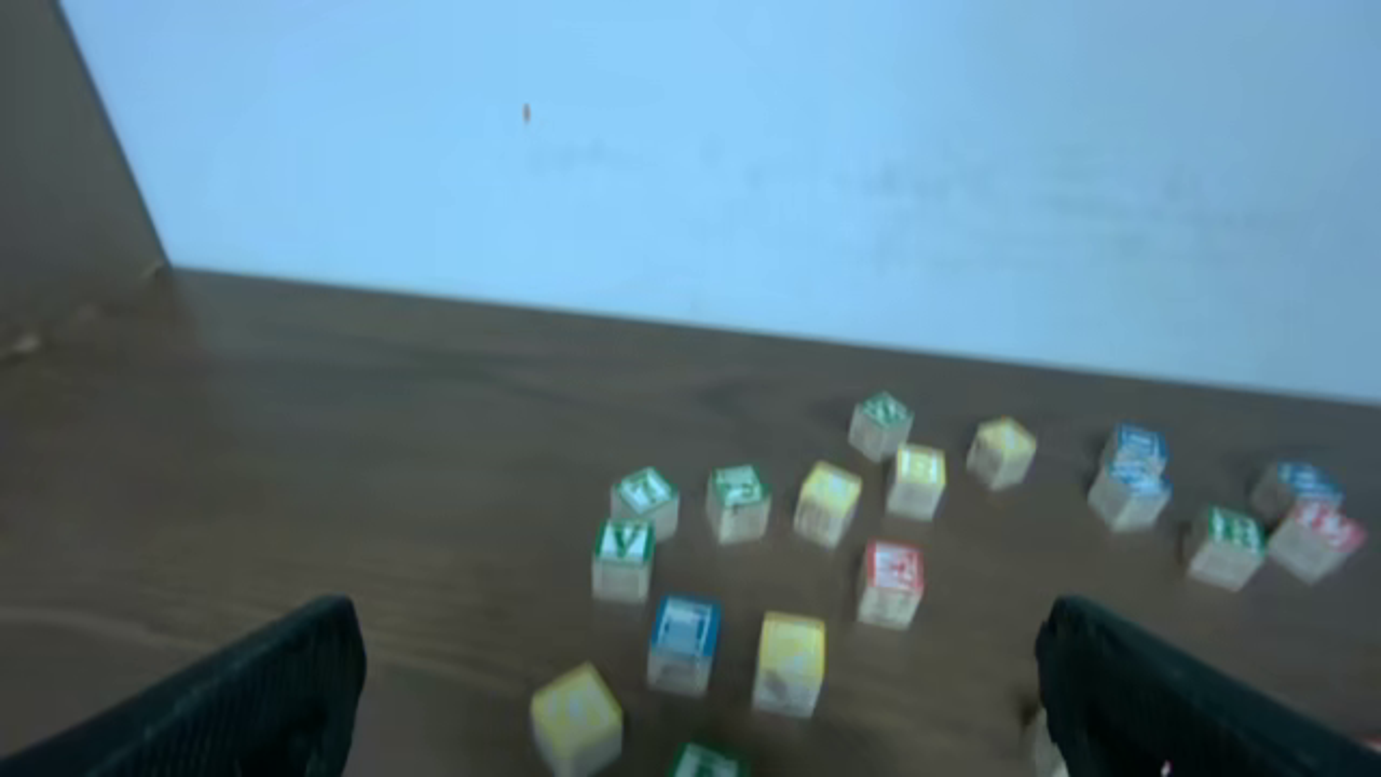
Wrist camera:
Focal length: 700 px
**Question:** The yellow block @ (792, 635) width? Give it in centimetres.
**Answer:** 3.1

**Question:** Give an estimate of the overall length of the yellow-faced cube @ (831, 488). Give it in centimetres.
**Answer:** 4.7

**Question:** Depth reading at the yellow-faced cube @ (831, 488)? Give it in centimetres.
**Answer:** 42.2

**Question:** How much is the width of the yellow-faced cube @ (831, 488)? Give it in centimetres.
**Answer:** 3.1

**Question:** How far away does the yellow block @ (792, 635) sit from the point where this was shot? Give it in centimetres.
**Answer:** 33.9

